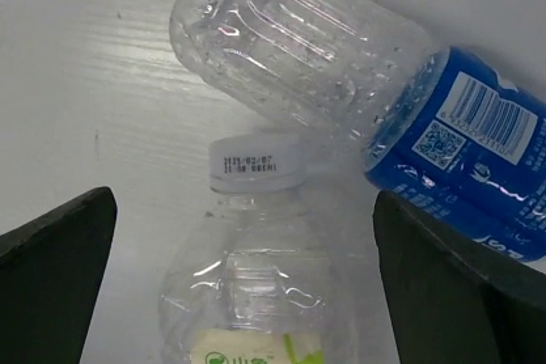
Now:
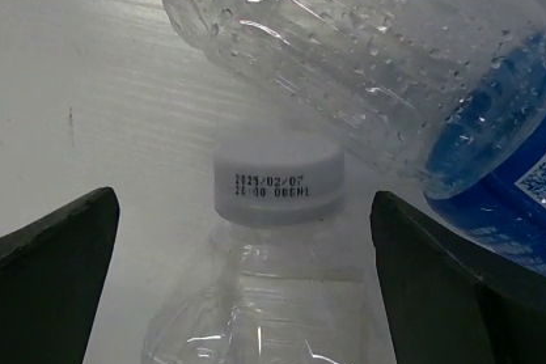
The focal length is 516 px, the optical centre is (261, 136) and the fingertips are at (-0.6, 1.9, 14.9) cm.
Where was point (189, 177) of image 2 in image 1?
[188, 179]
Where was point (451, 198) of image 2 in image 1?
[376, 165]
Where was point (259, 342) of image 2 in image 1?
[245, 279]
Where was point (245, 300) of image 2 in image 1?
[234, 249]
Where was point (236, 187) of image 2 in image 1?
[224, 167]
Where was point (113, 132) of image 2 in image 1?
[129, 147]
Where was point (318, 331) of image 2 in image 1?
[287, 268]
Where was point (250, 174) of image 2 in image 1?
[234, 156]
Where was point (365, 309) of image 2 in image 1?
[323, 255]
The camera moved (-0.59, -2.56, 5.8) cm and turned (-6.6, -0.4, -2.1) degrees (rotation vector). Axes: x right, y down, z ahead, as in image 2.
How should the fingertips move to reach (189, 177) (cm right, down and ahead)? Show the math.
Match in image 1: (188, 179)
Lens distortion: small
With the camera's turn undone = (188, 179) rotated by (6.6, 0.4, 2.1) degrees = (191, 117)
Shift in y = 117 - 177 = -60 px
Pixels from centre = 117 - 136 = -19 px
Depth = (focal length * move down - pixels from centre * move ahead) / shift = (516 * (-2.56) - (-19) * 5.8) / (-60) = (-1320.96 - (-110.2)) / (-60) = -1210.76 / (-60) = 20.2 cm
Right of the camera = (x - centre x) * depth / focal length = (189 - 261) * 20.2 / 516 = -2.8 cm
Down from the camera = (y - centre y) * depth / focal length = (177 - 136) * 20.2 / 516 = 1.6 cm
Offset = (right, down, depth) - fingertips = (-2.8, 1.6, 20.2) - (-0.6, 1.9, 14.9) = (-2.2, -0.3, 5.3) cm
Between the fingers? no
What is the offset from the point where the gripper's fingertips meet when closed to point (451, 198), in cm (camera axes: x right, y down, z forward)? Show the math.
Match in image 1: (376, 165)
Lens distortion: small
With the camera's turn undone = (376, 165) rotated by (6.6, 0.4, 2.1) degrees = (380, 110)
Shift in y = 110 - 198 = -88 px
Pixels from centre = 110 - 136 = -26 px
Depth = (focal length * move down - pixels from centre * move ahead) / shift = (516 * (-2.56) - (-26) * 5.8) / (-88) = (-1320.96 - (-150.8)) / (-88) = -1170.16 / (-88) = 13.3 cm
Right of the camera = (x - centre x) * depth / focal length = (451 - 261) * 13.3 / 516 = 4.9 cm
Down from the camera = (y - centre y) * depth / focal length = (198 - 136) * 13.3 / 516 = 1.6 cm
Offset = (right, down, depth) - fingertips = (4.9, 1.6, 13.3) - (-0.6, 1.9, 14.9) = (5.5, -0.3, -1.6) cm
Between the fingers? no
